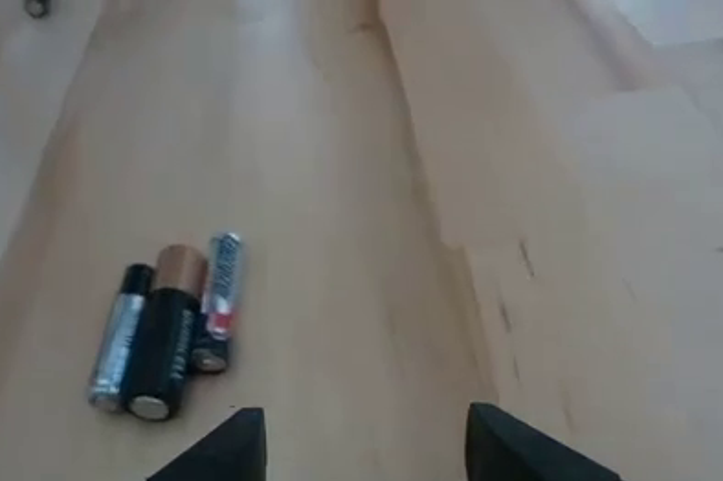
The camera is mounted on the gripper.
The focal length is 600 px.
the AA battery at (160, 353) offset from fingertips along pointing direction: 0.04 m
the AA battery at (160, 353) side-to-side offset from the jaws: left by 0.04 m
